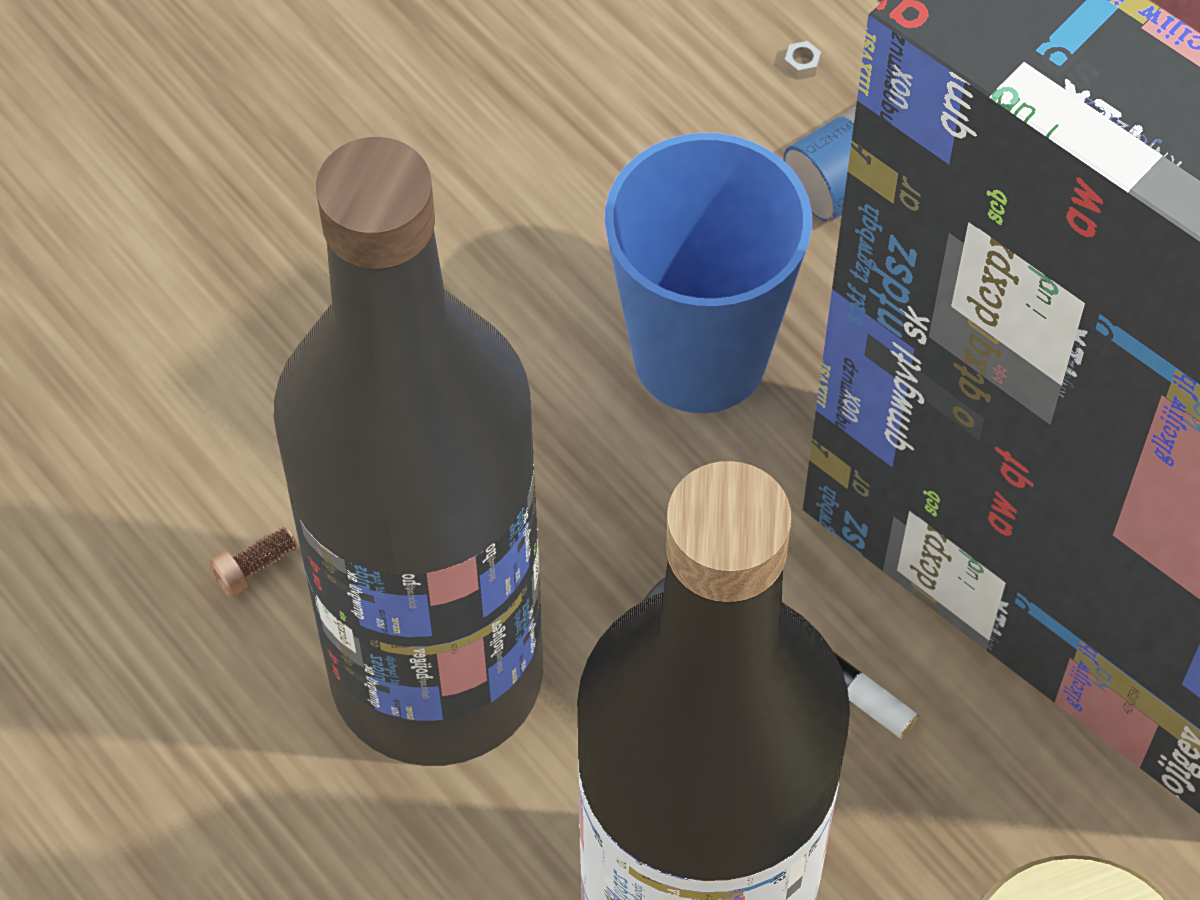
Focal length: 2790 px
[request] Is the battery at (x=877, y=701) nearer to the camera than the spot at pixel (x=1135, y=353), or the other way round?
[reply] the spot at pixel (x=1135, y=353)
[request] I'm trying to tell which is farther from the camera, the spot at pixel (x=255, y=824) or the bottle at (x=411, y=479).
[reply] the spot at pixel (x=255, y=824)
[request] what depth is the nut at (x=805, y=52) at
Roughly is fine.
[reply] roughly 111 centimetres
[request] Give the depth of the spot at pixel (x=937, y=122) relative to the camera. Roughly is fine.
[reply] roughly 77 centimetres
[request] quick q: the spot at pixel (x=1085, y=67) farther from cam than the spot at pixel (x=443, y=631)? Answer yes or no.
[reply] no
